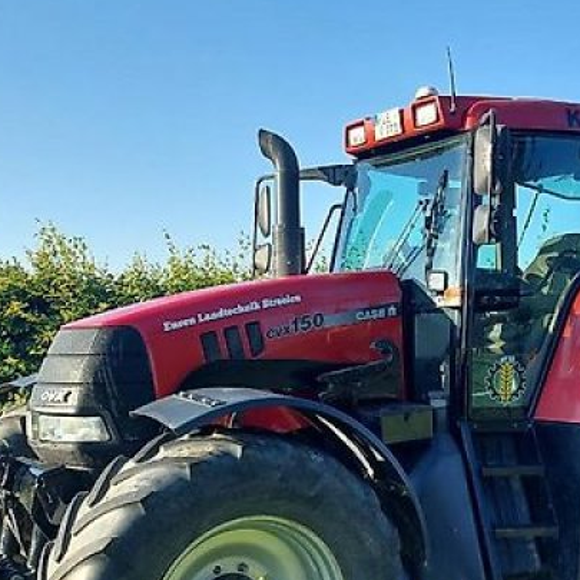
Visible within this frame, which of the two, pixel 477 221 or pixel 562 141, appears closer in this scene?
pixel 477 221

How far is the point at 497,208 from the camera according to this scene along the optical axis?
421 cm

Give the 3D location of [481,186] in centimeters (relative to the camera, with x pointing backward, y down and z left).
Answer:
(-410, -42, -78)

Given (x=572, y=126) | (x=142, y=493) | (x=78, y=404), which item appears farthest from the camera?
(x=572, y=126)

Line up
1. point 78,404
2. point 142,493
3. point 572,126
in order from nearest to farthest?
point 142,493 → point 78,404 → point 572,126

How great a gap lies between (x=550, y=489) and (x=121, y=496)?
6.95 feet

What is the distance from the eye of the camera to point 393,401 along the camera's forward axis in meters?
4.64

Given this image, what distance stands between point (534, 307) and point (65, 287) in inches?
249

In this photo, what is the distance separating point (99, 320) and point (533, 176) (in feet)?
7.18

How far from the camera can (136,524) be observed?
10.7 ft

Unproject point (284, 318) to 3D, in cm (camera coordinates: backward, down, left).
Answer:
(-437, 12, 2)

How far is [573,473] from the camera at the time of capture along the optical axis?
4.42 metres

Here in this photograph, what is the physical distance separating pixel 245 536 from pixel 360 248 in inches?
83.8

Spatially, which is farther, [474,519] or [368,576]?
[474,519]

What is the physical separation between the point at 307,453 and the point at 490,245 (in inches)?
59.7

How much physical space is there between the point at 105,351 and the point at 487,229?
1.61 meters

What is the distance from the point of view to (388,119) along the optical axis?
5132mm

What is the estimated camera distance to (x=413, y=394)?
15.5ft

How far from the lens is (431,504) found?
165 inches

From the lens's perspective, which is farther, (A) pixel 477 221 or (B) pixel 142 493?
(A) pixel 477 221

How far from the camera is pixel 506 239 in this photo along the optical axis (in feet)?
15.6

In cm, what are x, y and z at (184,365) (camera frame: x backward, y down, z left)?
(-415, 31, 43)

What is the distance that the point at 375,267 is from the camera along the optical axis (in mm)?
5162
